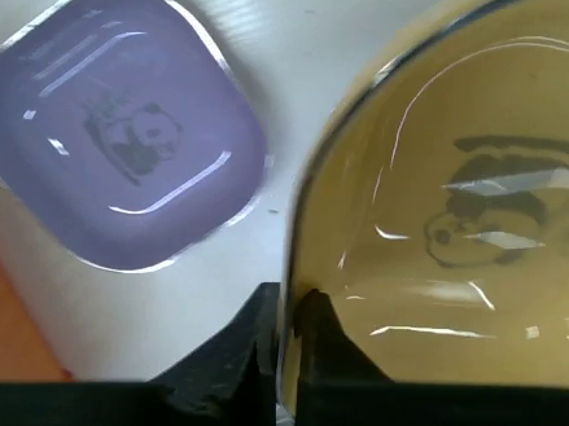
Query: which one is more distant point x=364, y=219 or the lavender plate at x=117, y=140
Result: the lavender plate at x=117, y=140
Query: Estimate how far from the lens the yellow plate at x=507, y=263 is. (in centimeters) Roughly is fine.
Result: 17cm
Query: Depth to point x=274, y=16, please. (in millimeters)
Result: 298mm
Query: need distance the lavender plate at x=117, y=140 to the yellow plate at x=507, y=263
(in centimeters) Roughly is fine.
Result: 24cm
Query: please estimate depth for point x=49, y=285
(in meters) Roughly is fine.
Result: 0.36m
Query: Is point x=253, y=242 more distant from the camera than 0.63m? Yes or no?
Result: no
